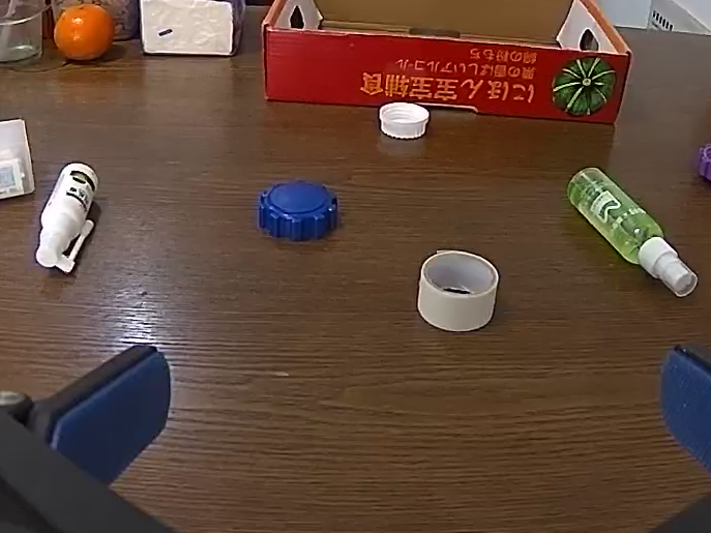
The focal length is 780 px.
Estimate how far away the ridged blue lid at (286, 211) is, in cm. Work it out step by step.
Actual size ≈ 5.4 cm
Edge pixels: (257, 211), (338, 211)
Apparent size = 338 - 257 = 81 px
Depth = focal length · actual size / apparent size = 780 · 5.4 / 81 = 52.0 cm
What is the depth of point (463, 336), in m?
0.428
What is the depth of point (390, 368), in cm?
40.0
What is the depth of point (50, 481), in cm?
7.1
